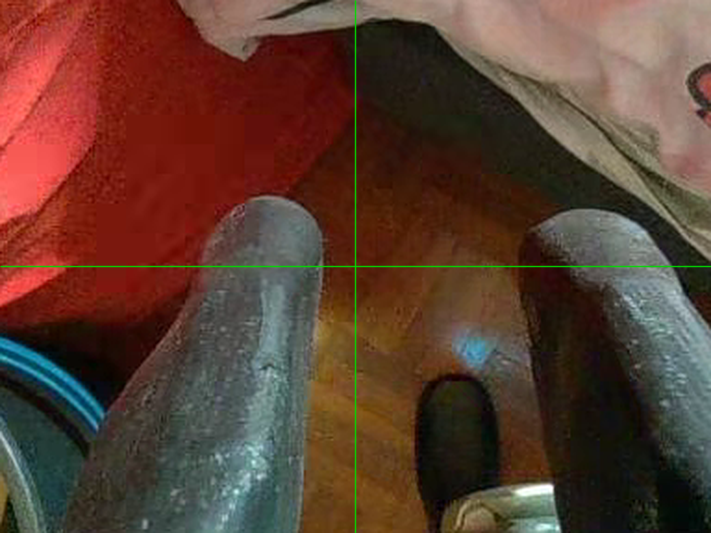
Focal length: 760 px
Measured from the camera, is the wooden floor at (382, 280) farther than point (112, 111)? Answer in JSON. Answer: {"result": true}
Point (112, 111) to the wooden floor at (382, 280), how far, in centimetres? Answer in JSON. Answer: {"result_cm": 34.3}
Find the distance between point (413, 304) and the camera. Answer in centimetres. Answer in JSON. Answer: {"result_cm": 68.5}
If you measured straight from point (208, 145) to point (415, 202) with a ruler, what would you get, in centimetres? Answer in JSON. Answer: {"result_cm": 24.7}
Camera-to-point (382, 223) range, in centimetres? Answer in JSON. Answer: {"result_cm": 69.1}
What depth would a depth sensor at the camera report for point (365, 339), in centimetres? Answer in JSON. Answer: {"result_cm": 68.6}
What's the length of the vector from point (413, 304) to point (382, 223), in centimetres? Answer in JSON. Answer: {"result_cm": 8.0}
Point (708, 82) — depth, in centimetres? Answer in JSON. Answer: {"result_cm": 27.6}
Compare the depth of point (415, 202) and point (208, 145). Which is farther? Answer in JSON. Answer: {"result": "point (415, 202)"}
